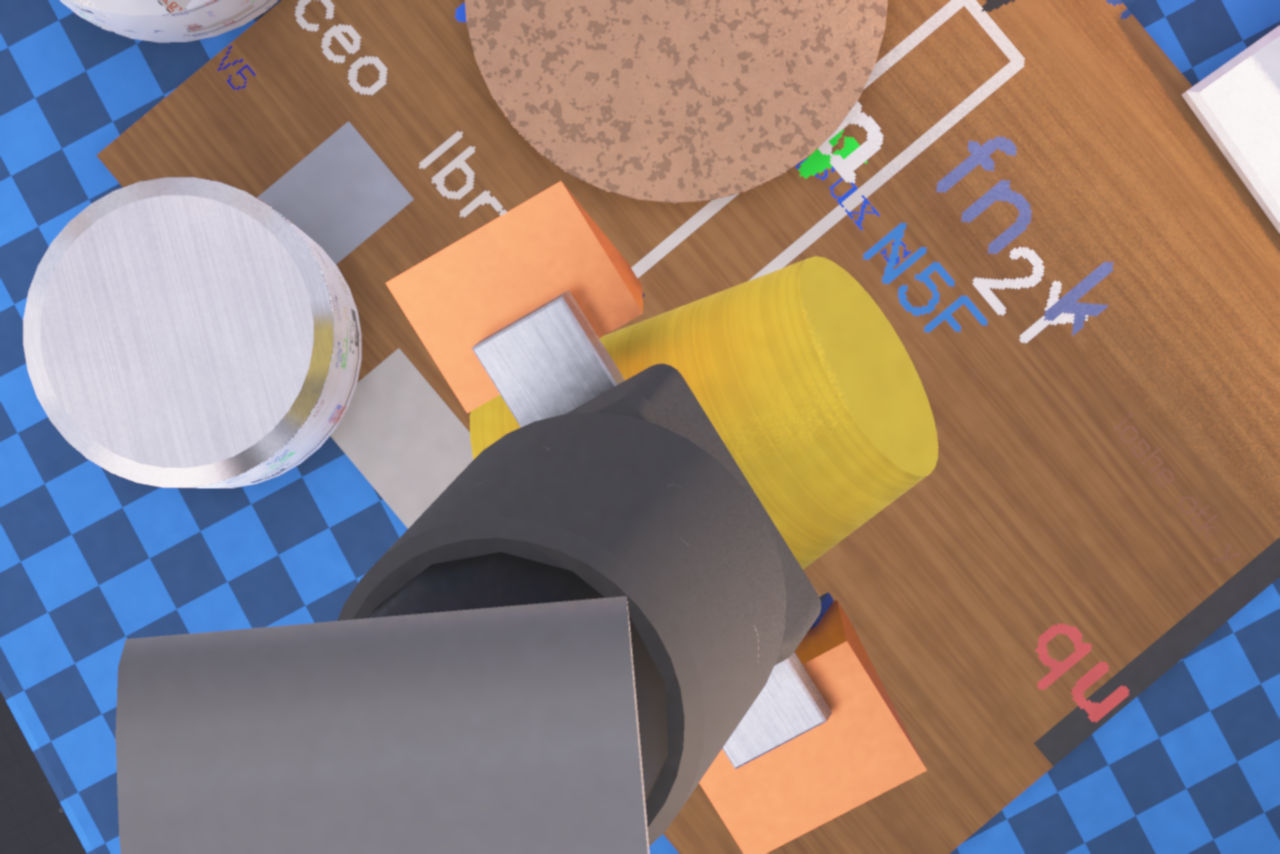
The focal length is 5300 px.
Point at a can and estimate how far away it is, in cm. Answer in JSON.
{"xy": [191, 336], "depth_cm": 112.2}
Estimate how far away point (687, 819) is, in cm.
124.2
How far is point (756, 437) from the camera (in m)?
1.089
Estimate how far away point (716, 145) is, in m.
1.240
